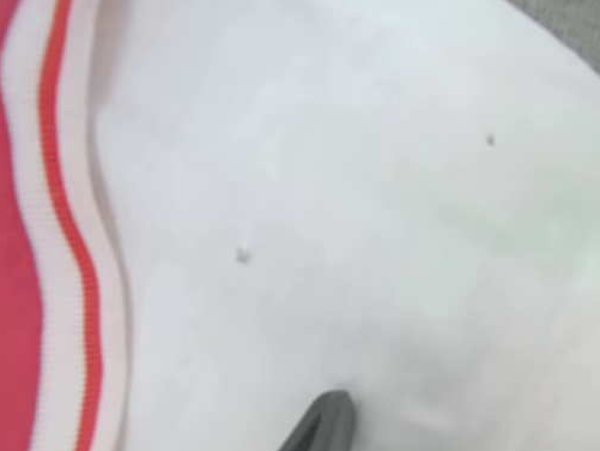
Operator: Is point 44,120 more in the foreground than point 535,60?
A. Yes B. No
Robot: B.
Operator: Is point 250,169 more in the foreground than point 504,367?
A. No B. Yes
Robot: A.
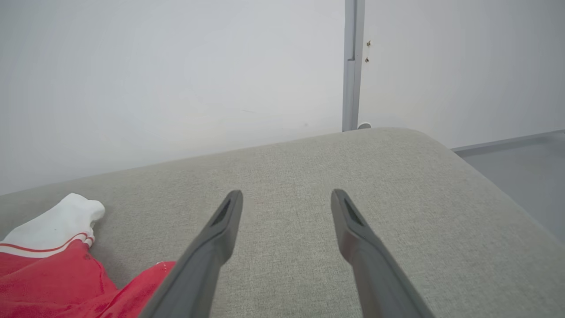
Operator: Is the garment seen at 53,269 more in the foreground than point 367,93?
A. No B. Yes
Robot: B.
Operator: Is the grey vertical post seen at 353,66 more in the foreground than the pale wall seen at 176,66?
A. Yes B. No
Robot: B.
